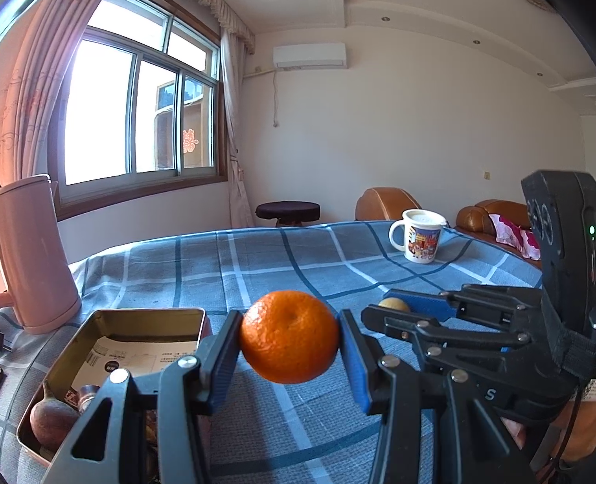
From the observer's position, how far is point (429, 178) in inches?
90.36

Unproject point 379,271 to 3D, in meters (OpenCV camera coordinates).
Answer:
(0.156, 0.054, 0.436)

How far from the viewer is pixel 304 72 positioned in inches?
85.88

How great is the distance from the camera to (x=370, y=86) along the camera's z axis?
2.118 m

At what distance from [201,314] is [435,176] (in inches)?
107.73

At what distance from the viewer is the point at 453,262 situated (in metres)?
0.440

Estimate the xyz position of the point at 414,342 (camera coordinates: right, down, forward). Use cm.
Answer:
(6.6, 5.5, 11.5)

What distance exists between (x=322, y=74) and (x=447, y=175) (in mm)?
1755

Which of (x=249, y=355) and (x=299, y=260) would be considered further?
(x=299, y=260)

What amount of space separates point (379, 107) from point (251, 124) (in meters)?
1.425

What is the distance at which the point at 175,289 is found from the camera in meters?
0.346

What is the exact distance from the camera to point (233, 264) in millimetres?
414

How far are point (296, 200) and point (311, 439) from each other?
254.5cm

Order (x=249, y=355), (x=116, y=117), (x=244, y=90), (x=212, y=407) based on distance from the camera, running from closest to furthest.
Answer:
(x=212, y=407) → (x=249, y=355) → (x=116, y=117) → (x=244, y=90)

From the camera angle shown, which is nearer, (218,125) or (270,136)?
(218,125)

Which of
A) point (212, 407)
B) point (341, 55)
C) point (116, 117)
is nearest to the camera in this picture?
point (212, 407)

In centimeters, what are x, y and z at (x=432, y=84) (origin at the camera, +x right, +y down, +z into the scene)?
(153.6, -180.5, 197.4)

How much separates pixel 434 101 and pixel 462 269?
259.6 centimetres

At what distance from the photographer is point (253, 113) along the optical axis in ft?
7.876

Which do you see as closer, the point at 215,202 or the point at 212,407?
the point at 212,407

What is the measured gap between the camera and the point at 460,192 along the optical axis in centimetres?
226.6

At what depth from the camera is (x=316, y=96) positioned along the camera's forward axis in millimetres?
2252

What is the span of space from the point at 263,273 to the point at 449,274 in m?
0.362
